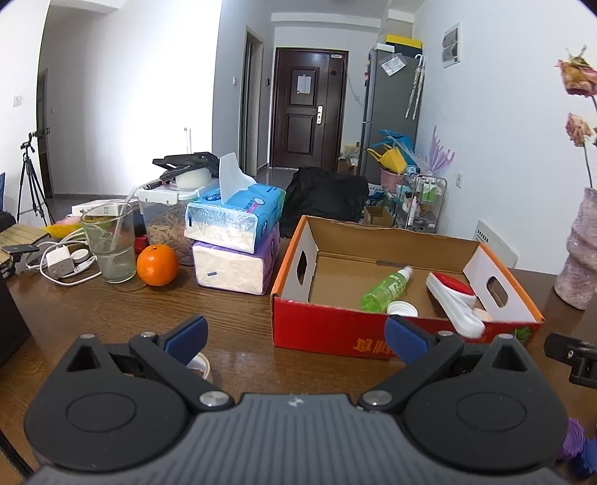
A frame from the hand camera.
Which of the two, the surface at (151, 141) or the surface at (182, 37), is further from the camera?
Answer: surface at (151, 141)
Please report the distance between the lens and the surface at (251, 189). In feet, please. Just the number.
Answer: 1.3
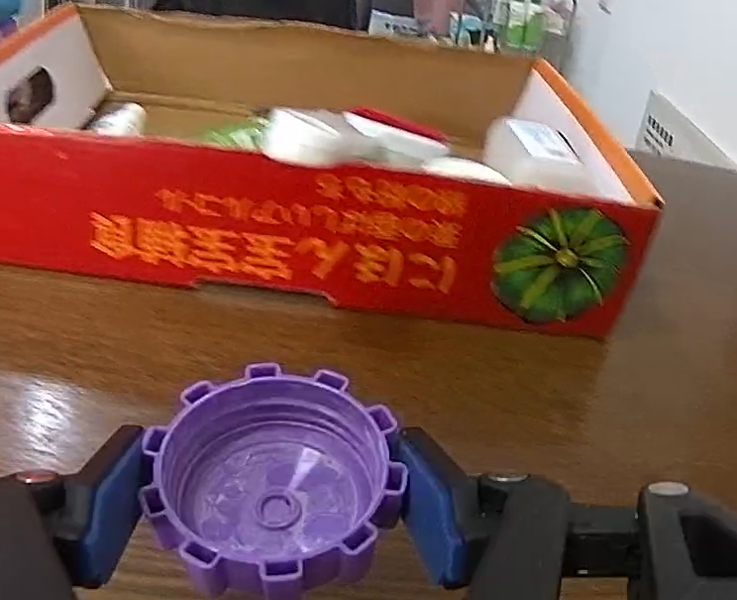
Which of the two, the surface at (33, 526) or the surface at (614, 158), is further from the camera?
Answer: surface at (614, 158)
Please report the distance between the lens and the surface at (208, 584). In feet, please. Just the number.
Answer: 0.4
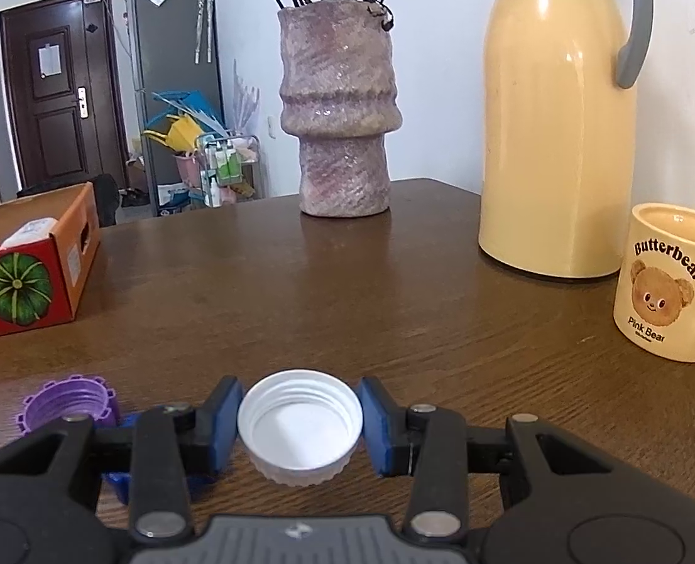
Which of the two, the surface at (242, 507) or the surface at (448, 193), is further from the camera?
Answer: surface at (448, 193)
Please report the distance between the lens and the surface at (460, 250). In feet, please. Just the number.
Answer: 1.4
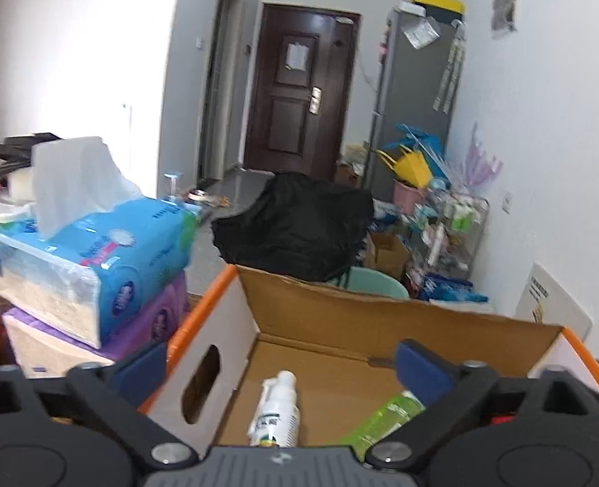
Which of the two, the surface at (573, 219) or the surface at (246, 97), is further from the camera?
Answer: surface at (246, 97)
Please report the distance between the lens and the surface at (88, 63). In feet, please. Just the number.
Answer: 7.0
